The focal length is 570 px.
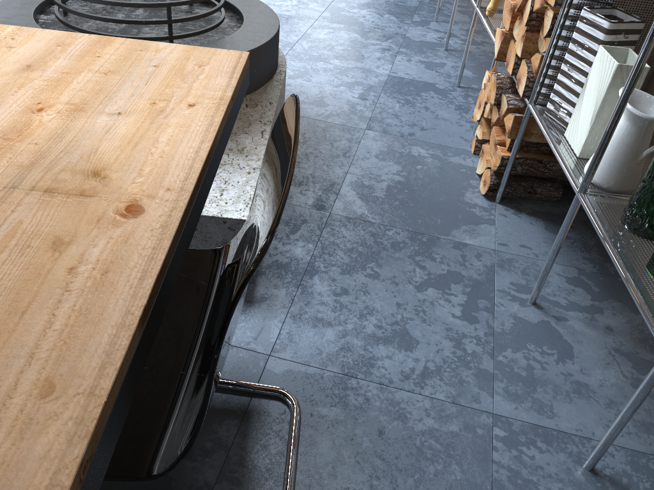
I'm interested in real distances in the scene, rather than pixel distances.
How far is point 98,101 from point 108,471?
632mm

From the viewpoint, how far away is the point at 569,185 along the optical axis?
2.35m

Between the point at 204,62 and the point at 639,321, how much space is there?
1505mm

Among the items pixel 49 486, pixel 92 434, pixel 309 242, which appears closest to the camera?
pixel 49 486

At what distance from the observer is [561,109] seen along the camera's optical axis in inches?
72.4

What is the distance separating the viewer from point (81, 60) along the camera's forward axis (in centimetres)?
115

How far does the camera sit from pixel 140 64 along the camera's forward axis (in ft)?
3.83

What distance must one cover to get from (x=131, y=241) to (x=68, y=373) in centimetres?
21

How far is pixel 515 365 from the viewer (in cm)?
159

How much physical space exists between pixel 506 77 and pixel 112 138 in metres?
1.74

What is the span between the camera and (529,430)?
1.42 m

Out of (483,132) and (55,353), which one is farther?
(483,132)

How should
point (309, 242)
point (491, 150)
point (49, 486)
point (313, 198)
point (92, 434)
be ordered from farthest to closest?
point (491, 150), point (313, 198), point (309, 242), point (92, 434), point (49, 486)

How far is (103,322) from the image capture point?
0.62 metres

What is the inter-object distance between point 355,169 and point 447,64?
141 centimetres

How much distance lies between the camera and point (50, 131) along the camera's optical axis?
36.5 inches

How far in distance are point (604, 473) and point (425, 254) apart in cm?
84

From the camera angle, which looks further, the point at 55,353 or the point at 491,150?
the point at 491,150

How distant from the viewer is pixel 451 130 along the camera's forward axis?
2.69 metres

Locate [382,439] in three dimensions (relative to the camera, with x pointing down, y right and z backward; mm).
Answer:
(470, 133, -1362)

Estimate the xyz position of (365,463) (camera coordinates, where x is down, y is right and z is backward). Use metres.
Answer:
(0.51, 0.09, -1.31)

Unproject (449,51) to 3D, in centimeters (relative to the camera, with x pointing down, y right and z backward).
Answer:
(-121, 77, -354)

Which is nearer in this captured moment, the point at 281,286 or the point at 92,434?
the point at 92,434
